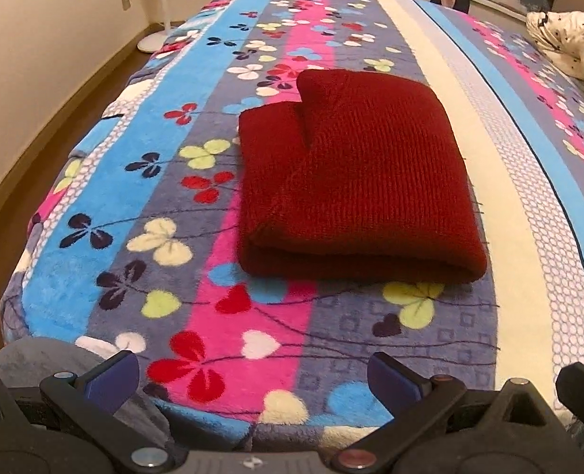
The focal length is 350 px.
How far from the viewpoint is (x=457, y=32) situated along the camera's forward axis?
3.463 ft

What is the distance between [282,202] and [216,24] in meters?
0.758

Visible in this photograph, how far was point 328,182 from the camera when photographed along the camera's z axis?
13.36 inches

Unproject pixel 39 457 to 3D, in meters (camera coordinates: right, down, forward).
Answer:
(-0.047, 0.041, 0.044)

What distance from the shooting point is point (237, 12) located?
0.899 metres

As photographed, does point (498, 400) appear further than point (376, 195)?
No

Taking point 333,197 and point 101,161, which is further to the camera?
point 101,161

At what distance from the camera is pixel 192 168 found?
0.441 meters

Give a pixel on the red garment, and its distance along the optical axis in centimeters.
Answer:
[355, 181], 34.0 centimeters

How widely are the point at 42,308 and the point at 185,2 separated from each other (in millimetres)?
2198

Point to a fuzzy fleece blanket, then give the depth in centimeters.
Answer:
(190, 219), 38.7 centimeters

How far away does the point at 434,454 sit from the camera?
0.185 ft

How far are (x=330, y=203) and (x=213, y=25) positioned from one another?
29.98 inches

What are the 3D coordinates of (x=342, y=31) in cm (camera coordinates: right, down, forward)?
(15.1, -56.7, 84.8)

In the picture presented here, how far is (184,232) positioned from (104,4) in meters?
1.846

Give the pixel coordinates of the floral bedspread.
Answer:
[180,313]

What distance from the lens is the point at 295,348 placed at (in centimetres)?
31.4

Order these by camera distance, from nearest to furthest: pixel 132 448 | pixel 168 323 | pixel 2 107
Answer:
1. pixel 132 448
2. pixel 168 323
3. pixel 2 107

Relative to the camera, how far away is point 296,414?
278mm

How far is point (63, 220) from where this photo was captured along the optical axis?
375mm
